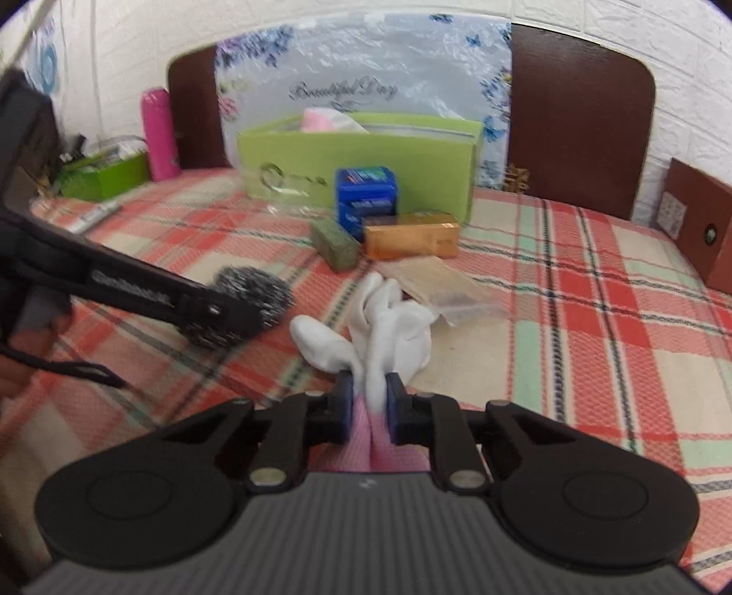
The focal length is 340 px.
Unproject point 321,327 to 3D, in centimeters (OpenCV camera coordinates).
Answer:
(-2.4, 1.5, 17.4)

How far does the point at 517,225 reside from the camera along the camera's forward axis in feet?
1.113

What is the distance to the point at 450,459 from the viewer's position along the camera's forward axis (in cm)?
6.4

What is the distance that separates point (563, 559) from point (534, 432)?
44 mm

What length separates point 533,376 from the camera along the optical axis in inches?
7.35

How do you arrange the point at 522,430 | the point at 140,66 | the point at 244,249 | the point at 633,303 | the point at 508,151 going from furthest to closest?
the point at 140,66 → the point at 508,151 → the point at 244,249 → the point at 633,303 → the point at 522,430

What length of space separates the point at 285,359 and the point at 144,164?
2.054ft

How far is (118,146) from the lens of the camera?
61.4 centimetres

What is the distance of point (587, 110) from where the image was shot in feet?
1.070

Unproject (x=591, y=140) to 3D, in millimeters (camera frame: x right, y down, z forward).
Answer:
(300, -212, 346)

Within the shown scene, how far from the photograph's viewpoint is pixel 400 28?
0.352 meters

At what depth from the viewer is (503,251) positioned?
0.992ft

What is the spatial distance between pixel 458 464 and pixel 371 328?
98 mm

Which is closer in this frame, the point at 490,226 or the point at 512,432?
the point at 512,432

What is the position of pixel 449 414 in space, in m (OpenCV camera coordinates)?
(0.022, 0.031, 0.086)

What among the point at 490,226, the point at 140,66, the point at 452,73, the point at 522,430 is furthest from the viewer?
the point at 140,66

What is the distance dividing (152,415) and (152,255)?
0.732 ft

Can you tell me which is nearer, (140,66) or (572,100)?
(572,100)

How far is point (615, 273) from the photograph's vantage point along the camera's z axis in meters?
0.268

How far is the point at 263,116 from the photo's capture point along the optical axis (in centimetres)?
49.4

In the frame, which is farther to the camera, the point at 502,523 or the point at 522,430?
the point at 522,430

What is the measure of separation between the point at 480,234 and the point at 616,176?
0.838ft

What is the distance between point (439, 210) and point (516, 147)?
0.187m
